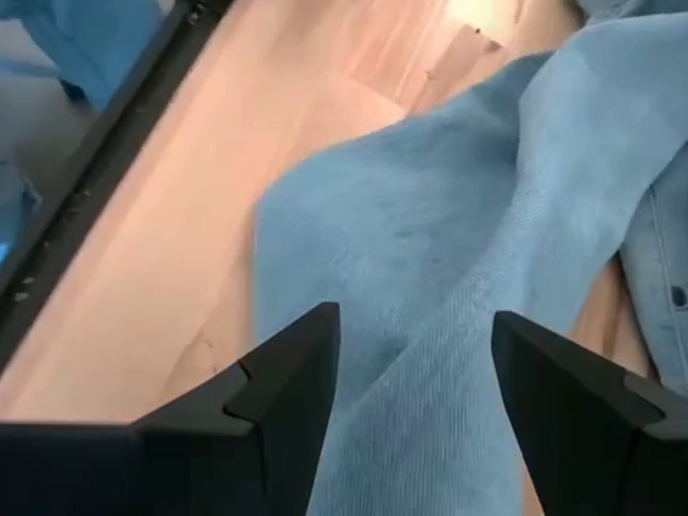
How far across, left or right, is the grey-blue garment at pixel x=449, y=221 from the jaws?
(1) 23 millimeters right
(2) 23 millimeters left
1
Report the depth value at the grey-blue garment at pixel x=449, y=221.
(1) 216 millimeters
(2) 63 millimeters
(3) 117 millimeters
1
